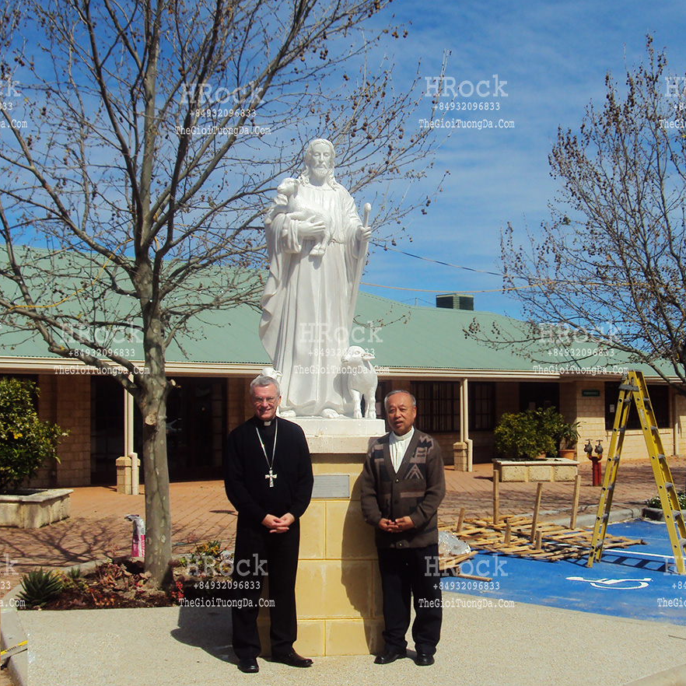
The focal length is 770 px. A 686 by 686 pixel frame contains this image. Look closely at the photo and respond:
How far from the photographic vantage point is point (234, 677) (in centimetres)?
452

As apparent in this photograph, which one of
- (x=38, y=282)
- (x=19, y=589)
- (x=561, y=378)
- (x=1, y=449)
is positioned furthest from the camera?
(x=561, y=378)

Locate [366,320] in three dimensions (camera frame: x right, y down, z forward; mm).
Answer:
(572, -553, 18657)

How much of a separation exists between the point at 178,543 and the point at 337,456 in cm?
517

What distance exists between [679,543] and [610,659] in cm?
394

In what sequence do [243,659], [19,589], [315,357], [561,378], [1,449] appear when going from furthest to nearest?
1. [561,378]
2. [1,449]
3. [19,589]
4. [315,357]
5. [243,659]

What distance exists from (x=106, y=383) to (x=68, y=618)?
34.3 feet

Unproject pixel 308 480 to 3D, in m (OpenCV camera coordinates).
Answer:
(-0.21, 0.84, 4.75)

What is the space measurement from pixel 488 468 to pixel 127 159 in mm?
14556

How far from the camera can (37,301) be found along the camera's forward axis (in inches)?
329

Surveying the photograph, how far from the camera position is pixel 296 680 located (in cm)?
448

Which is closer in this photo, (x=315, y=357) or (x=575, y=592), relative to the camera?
(x=315, y=357)

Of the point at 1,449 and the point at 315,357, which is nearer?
the point at 315,357

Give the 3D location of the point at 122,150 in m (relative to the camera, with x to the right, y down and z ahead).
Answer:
(-1.93, -1.69, 6.78)

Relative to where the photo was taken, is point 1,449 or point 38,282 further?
point 38,282

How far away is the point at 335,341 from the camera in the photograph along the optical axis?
5.62 metres

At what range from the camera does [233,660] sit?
486 centimetres

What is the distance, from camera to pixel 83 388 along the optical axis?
15163 mm

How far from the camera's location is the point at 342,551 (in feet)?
16.6

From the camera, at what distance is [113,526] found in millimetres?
10824

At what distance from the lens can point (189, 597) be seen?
6.62m

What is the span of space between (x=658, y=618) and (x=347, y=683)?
3.54 m

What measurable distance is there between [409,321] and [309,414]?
15.9 meters
